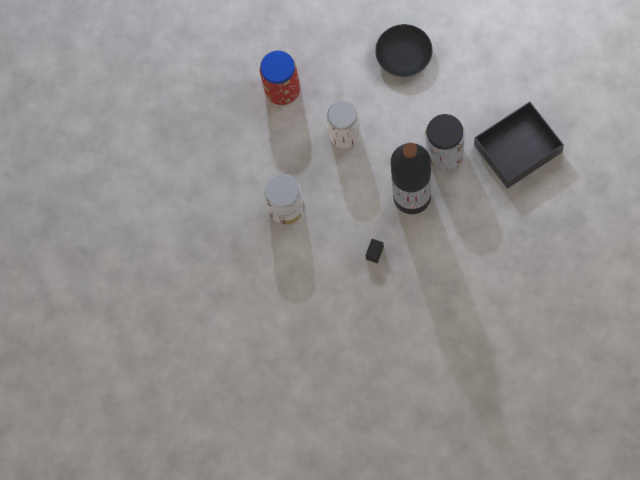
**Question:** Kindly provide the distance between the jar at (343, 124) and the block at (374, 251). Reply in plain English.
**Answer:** They're about 30cm apart.

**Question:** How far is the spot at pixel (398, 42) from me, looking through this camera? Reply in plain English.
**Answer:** Around 408cm.

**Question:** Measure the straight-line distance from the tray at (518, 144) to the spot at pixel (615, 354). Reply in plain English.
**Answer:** I'd say 54cm.

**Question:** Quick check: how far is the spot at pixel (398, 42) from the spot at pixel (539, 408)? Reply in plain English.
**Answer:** Estimated: 94cm.

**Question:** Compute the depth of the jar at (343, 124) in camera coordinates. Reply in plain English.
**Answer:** 389cm.

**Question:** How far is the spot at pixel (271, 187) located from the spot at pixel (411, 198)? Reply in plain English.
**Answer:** It's about 32cm.

